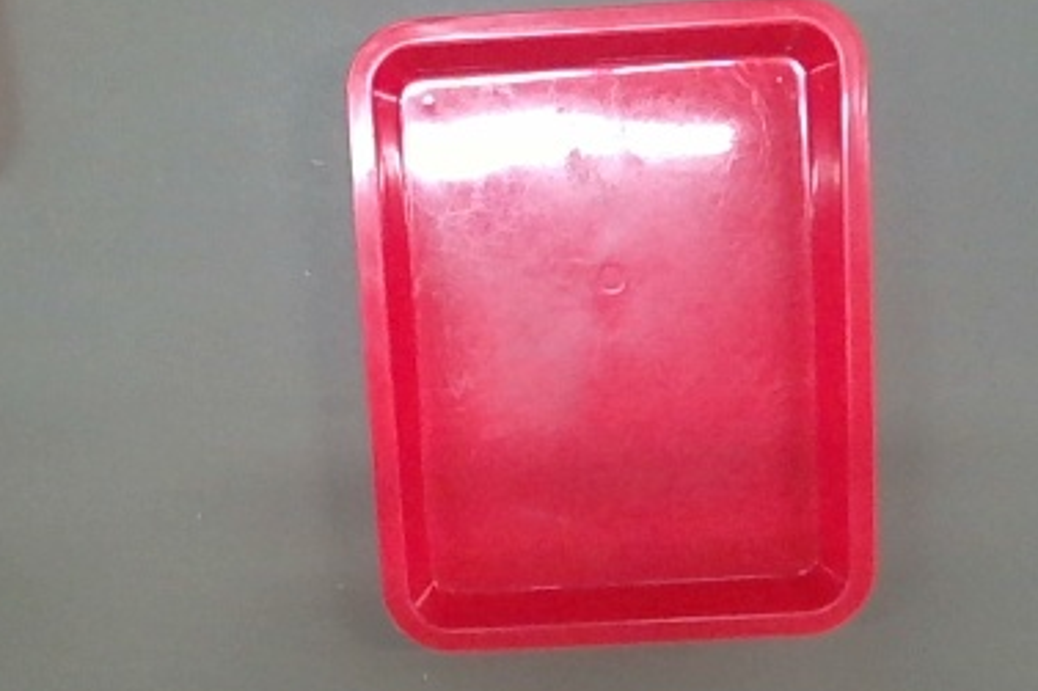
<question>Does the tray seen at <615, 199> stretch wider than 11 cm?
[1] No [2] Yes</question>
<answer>2</answer>
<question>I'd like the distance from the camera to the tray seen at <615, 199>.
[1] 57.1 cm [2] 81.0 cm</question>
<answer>1</answer>
